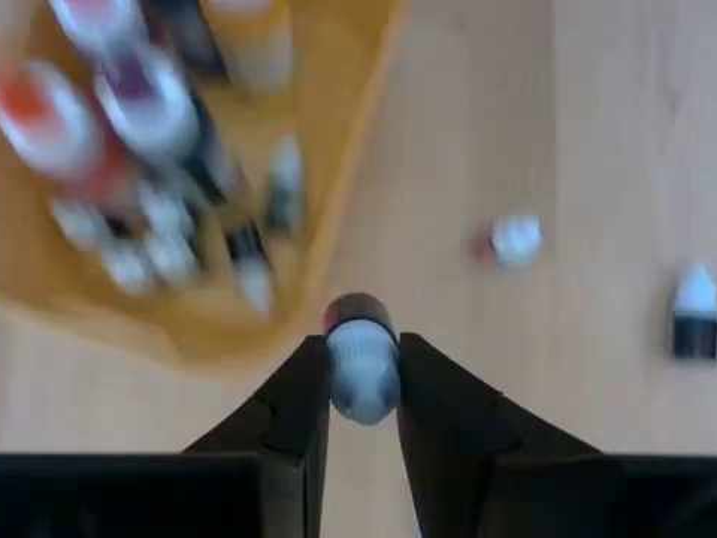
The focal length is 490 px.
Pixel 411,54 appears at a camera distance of 10.5 inches.
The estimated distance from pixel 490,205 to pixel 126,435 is 8.6 inches.
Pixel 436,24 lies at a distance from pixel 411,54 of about 0.9 inches.
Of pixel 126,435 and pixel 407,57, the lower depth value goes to pixel 126,435.
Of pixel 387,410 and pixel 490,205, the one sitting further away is pixel 490,205.
